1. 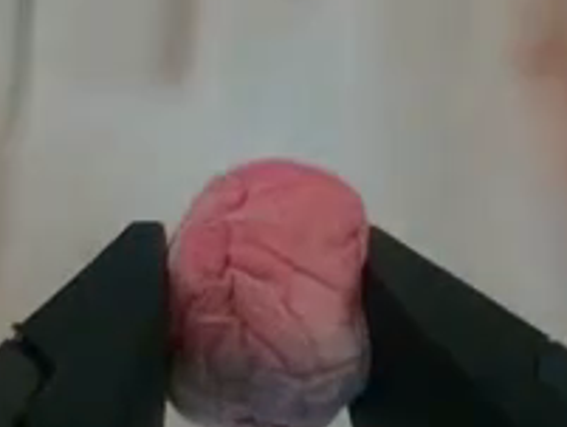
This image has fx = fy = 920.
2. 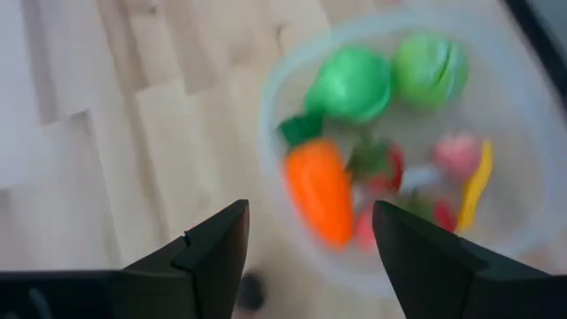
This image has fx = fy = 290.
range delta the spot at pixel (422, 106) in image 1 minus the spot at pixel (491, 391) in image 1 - 176 mm.
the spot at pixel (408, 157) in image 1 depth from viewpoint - 246 mm.
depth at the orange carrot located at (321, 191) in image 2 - 176 mm.
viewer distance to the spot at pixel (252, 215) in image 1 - 97 mm.
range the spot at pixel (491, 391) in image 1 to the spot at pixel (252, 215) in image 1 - 34 mm.
